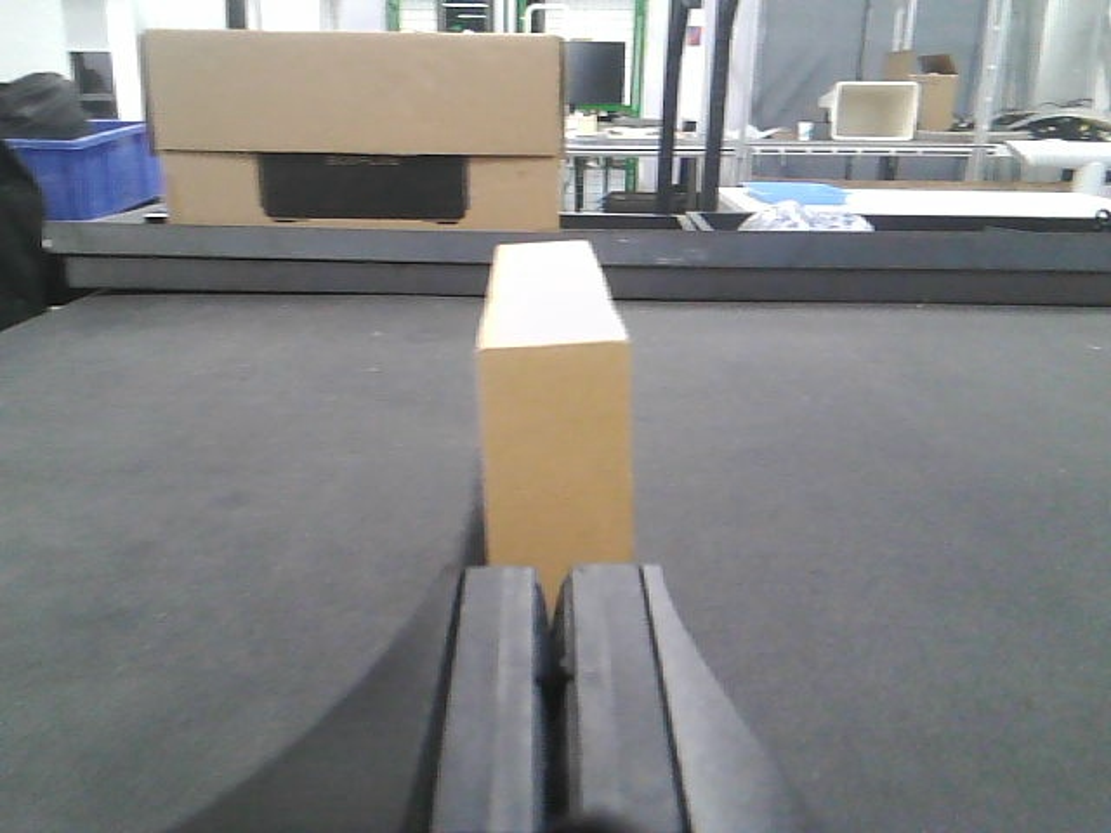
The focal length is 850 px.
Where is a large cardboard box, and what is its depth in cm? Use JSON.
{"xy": [354, 132], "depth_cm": 94.1}
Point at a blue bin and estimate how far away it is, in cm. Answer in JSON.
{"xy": [89, 165], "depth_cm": 170.5}
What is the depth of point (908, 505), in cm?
50.7
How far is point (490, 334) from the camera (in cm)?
27.0
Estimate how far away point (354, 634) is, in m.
0.384
